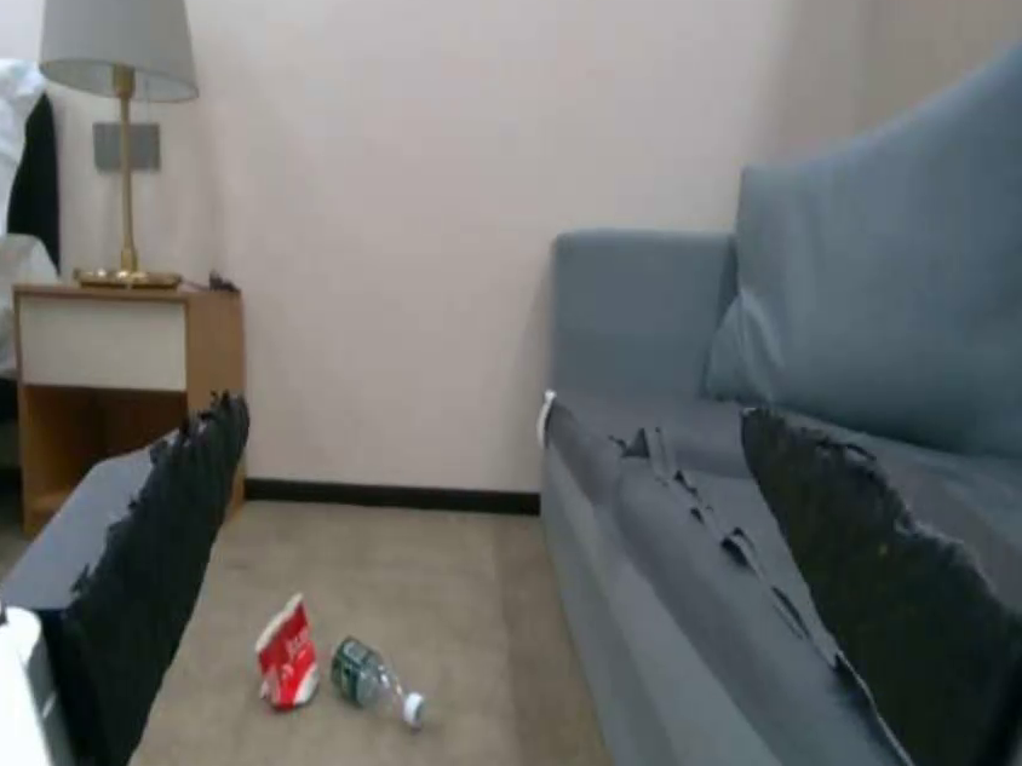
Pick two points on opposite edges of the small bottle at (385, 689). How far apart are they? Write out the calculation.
Actual size ≈ 15.2 cm
Opposite edges: (333, 658), (422, 712)
Size in pixels = √((422 − 333)² + (712 − 658)²) = 104 px
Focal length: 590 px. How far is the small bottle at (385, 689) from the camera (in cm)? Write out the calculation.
Depth = focal length × actual size / size in pixels = 590 × 15.2 / 104 = 86.2 cm
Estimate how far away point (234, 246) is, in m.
1.60
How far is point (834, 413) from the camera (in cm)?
103.9
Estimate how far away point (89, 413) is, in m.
1.54
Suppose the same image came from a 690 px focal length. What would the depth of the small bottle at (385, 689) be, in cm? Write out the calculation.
Depth = focal length × actual size / size in pixels = 690 × 15.2 / 104 = 100.8 cm
